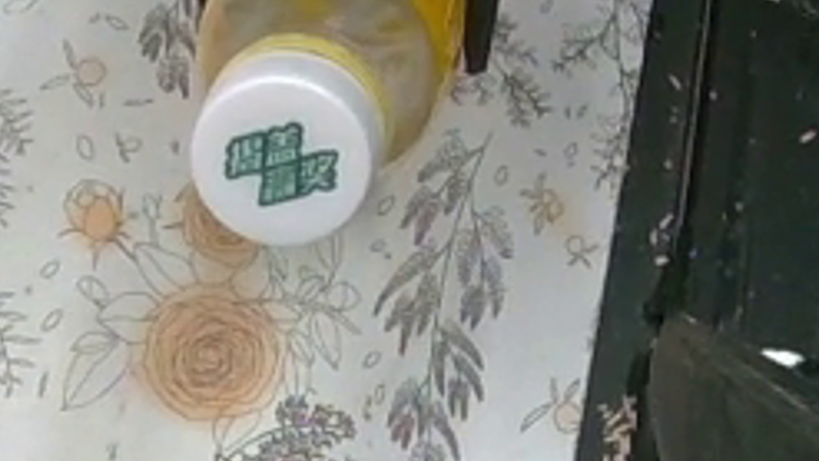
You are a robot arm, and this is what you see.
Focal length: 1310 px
Q1. Reading the picture downward from its upper edge, which comes last, the white cap at 286,127 or the bottle at 336,4?
A1. the white cap

Q2. If the image is read out row by row starting from the top, is the bottle at 336,4 reached after the white cap at 286,127?
A2. no

